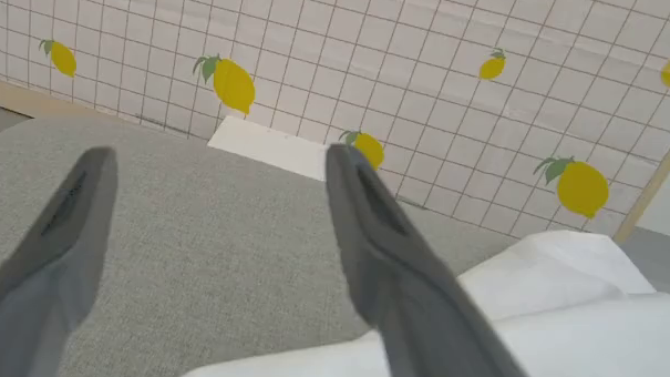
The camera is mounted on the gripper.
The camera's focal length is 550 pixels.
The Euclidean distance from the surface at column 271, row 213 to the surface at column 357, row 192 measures 12 in.
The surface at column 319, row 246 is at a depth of 15 in.
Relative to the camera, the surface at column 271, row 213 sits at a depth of 16 in.
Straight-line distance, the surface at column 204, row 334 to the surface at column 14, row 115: 38 in.
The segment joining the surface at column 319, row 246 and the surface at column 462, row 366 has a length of 12 in.
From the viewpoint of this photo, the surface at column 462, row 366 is 3 in away.
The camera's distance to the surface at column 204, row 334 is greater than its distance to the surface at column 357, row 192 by 7 in.
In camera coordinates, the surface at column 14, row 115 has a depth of 40 in.
